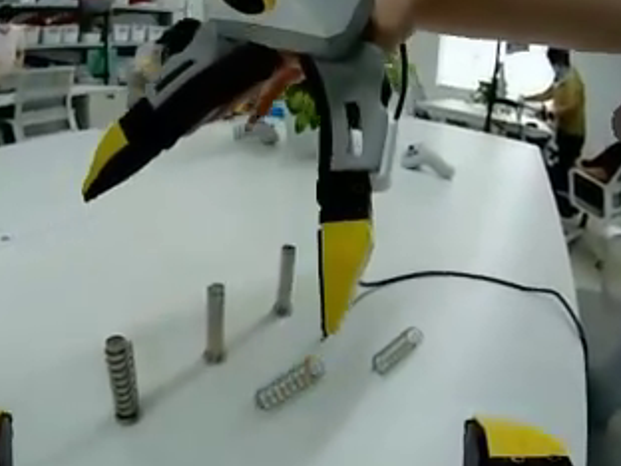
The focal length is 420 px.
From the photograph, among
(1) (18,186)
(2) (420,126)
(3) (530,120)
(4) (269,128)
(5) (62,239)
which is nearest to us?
(5) (62,239)

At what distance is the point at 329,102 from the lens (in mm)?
186

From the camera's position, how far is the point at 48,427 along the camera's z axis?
19.0 centimetres

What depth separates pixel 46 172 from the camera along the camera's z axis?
65.6 centimetres

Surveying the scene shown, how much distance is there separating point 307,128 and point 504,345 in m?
0.63

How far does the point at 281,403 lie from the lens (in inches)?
9.66

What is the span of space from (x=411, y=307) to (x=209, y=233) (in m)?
0.24

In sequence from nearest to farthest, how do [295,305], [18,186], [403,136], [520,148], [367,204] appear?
[367,204]
[295,305]
[18,186]
[403,136]
[520,148]

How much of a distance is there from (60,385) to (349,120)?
23.4 centimetres

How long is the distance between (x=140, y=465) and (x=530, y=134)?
10.349 ft

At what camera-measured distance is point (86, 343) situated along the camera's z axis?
26.6 cm

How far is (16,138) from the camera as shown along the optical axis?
2.32 m

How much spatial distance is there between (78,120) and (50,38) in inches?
103.62

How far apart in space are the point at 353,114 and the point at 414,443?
0.613 feet

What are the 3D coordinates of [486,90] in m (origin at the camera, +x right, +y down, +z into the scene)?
(1.710, -1.320, 3.591)

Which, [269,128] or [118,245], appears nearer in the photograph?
[118,245]

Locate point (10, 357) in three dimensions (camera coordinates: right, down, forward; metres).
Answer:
(-0.208, 0.091, 0.232)

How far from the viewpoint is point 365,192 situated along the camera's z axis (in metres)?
0.18

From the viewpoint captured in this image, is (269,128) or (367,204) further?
(269,128)

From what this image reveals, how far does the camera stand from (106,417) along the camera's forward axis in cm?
20.9

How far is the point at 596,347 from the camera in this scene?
2.436 ft

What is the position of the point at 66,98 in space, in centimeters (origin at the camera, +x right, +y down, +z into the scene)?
(-174.7, -99.4, 257.6)

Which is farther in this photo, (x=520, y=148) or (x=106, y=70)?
(x=106, y=70)
